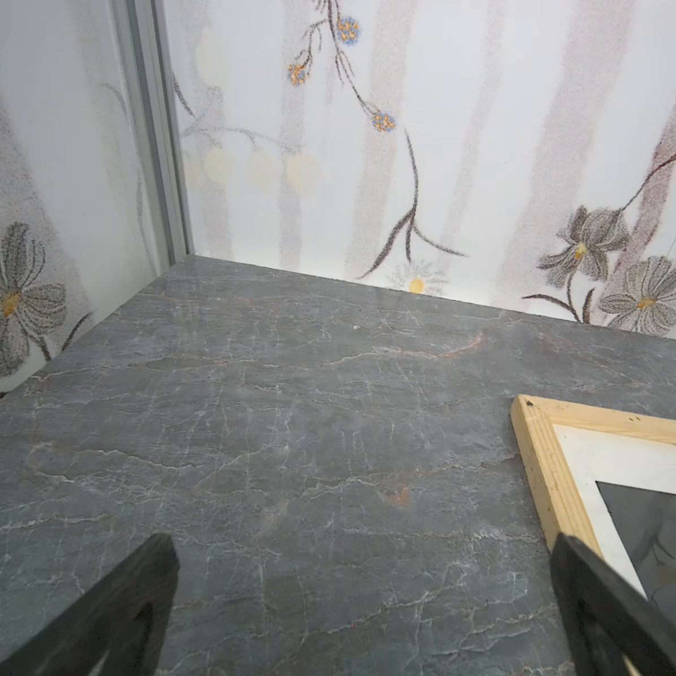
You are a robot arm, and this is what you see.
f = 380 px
Operator: In the left-right direction, how far is the wooden strip at <561, 510> from the fingers? Use a full sentence.
Robot: The side offset from the fingertips to the wooden strip at <561, 510> works out to 11.9 cm to the right.
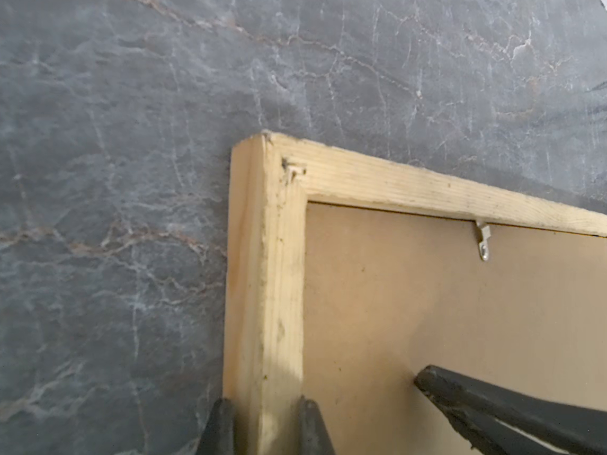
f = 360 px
Operator: In the left-right direction, how far is the small metal clip at <480, 225> from the fingers? Use a full sentence.
Robot: The side offset from the fingertips to the small metal clip at <480, 225> works out to 10.3 cm to the right.
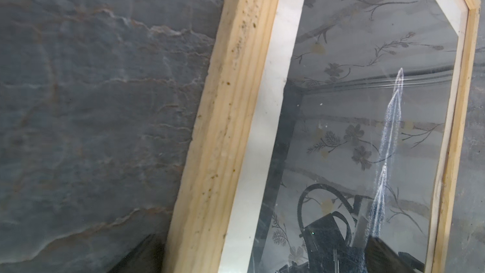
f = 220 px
Operator: In the left-right direction, how far is the wooden strip at <195, 240> from the fingers? Use a full sentence.
Robot: The side offset from the fingertips to the wooden strip at <195, 240> works out to 2.8 cm to the left.
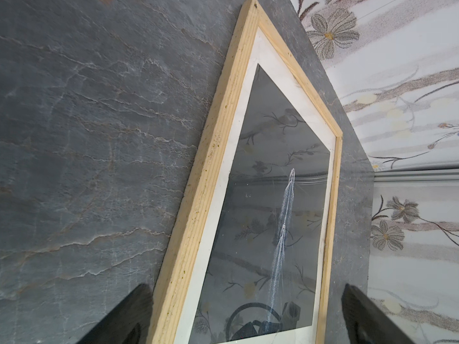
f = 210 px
Operator: In the left-right direction, how far is the wooden strip at <179, 260> from the fingers? Use a full sentence.
Robot: The side offset from the fingertips to the wooden strip at <179, 260> works out to 5.9 cm to the left.
